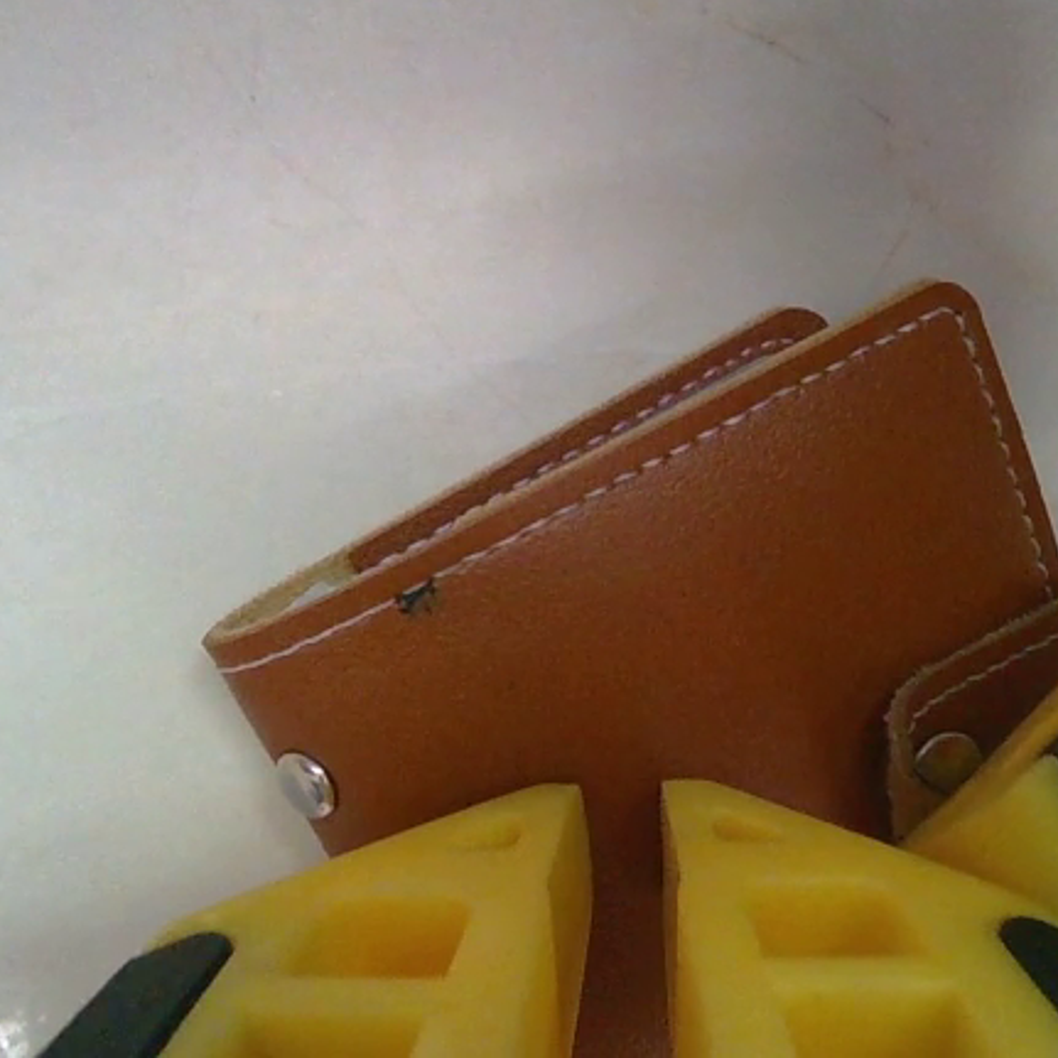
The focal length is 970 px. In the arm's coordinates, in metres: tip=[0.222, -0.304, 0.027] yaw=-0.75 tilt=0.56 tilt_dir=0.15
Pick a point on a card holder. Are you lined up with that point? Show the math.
Card holder: at (722, 592)
Where the gripper would land: (616, 826)
Error right in the image ≈ 0.009 m
Error up in the image ≈ 0.022 m
Image right, in the arm's axes = (cos(yaw), sin(yaw)) = (cos(-0.75), sin(-0.75)) = (0.732, -0.682)
Image up, in the arm's axes = (-sin(yaw), cos(yaw)) = (0.682, 0.732)
Move = error right · image right + error up · image up = 0.009 · (0.732, -0.682) + 0.022 · (0.682, 0.732) = (0.022, 0.010) m
Goal = tip + move = (0.222, -0.304) + (0.022, 0.010) = (0.244, -0.294) m
Distance to move = √(0.022² + 0.010²) = 0.024 m
Lined up (within 0.02 m)? 0.024 ≥ 0.02, so no
